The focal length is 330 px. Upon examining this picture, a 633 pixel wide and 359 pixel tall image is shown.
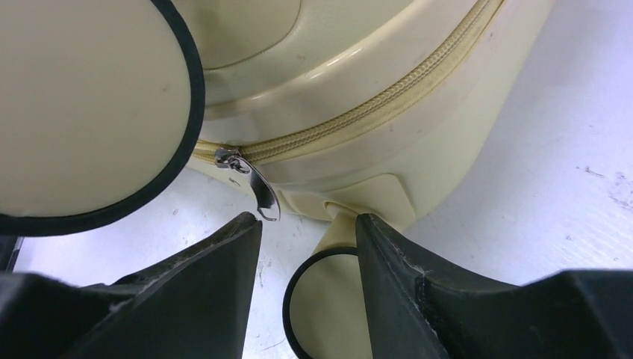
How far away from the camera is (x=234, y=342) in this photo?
107mm

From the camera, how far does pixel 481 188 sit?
0.647 ft

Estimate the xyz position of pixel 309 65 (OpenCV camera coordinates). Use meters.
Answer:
(-0.001, -0.033, 0.094)

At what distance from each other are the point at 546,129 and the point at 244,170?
0.19 meters

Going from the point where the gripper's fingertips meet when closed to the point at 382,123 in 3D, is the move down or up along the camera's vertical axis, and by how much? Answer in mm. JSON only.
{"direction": "up", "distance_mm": 37}

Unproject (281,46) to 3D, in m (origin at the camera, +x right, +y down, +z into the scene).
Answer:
(-0.009, -0.037, 0.090)

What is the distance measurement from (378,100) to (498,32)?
2.29 inches

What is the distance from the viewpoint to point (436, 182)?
0.15 meters

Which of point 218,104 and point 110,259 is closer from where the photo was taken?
point 218,104

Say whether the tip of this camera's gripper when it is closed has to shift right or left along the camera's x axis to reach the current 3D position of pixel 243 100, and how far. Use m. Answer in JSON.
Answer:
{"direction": "left", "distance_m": 0.019}

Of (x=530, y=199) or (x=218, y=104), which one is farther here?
(x=530, y=199)

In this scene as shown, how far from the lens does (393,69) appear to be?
100mm

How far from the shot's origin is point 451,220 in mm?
194

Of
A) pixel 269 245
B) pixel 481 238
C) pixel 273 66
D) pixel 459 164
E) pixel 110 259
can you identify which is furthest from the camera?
pixel 110 259

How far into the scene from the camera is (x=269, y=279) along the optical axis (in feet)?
0.74

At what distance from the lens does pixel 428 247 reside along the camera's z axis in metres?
0.19

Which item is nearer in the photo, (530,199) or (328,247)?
(328,247)

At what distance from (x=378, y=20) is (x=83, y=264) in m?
0.39

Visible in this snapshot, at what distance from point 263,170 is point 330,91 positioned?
4.5cm

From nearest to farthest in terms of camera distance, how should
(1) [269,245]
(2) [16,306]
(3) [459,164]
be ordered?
(2) [16,306] < (3) [459,164] < (1) [269,245]

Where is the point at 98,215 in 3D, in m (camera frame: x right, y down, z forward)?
(-0.047, 0.008, 0.070)

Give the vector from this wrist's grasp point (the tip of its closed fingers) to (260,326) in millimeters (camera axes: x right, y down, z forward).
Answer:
(-31, 76, 57)

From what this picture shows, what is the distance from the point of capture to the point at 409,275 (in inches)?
2.99

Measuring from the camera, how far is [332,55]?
0.09 m

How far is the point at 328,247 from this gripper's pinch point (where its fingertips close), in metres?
0.02

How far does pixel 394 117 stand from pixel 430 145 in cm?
2.9

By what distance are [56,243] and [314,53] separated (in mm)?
455
